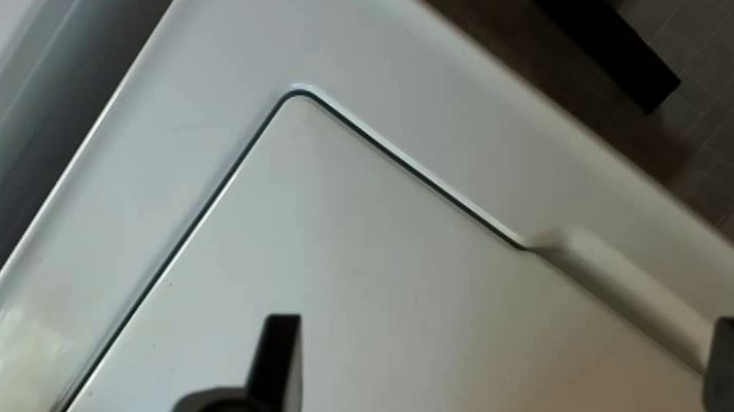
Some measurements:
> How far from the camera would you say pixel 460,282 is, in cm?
47.9 cm.
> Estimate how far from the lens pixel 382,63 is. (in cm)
46.2 cm.
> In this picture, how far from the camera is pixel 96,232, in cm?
48.7 cm.
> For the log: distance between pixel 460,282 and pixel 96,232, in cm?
23.7 cm.
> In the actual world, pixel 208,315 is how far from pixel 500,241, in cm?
19.5 cm.
